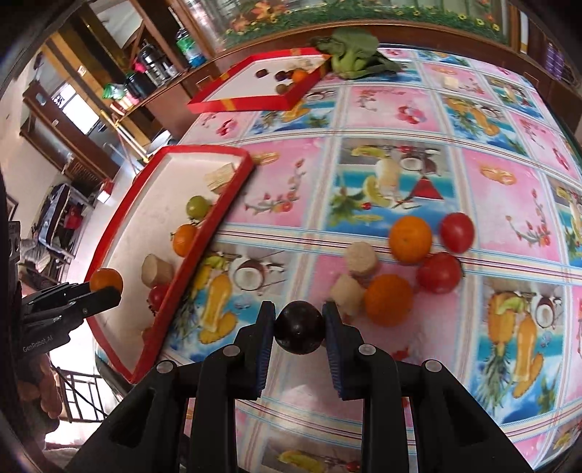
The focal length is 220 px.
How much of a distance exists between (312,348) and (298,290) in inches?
2.87

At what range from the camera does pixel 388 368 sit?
6.6 centimetres

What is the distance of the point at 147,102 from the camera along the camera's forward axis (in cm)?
103.6

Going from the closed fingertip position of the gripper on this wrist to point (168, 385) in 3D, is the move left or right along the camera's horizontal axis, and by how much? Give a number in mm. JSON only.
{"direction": "left", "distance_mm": 45}

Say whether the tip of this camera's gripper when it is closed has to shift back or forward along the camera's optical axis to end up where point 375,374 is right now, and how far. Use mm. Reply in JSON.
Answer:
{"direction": "back", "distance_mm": 65}

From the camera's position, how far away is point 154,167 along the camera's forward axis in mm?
305

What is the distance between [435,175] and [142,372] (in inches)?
14.25

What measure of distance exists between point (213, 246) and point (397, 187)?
0.647 ft

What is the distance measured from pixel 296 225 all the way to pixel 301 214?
0.040ft

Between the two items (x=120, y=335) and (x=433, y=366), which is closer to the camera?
(x=433, y=366)

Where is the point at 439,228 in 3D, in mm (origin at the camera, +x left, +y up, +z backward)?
(-124, 19, -166)

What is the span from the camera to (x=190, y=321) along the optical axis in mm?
199

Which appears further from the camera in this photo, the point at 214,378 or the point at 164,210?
the point at 164,210

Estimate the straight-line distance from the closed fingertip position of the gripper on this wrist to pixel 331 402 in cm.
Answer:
8.0

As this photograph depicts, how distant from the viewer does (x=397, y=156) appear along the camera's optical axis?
20.7cm

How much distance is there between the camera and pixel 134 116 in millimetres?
1296

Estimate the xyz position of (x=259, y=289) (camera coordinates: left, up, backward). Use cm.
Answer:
(3.2, -3.4, -19.2)

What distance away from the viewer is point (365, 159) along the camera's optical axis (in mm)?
217

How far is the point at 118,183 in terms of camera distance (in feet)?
7.45

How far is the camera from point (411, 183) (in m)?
0.19

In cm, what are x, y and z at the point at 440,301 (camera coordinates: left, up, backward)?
(-11.0, -3.9, -14.3)

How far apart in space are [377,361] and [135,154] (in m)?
2.42

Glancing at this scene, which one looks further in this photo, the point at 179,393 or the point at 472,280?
the point at 472,280

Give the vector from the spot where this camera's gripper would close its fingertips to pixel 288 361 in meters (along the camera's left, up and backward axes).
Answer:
(0.007, -0.050, -0.030)

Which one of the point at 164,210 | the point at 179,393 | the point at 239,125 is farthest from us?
the point at 239,125

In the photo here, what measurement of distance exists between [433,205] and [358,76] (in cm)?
28.6

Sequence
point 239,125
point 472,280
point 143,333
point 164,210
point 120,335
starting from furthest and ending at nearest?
point 239,125 > point 164,210 > point 120,335 > point 143,333 > point 472,280
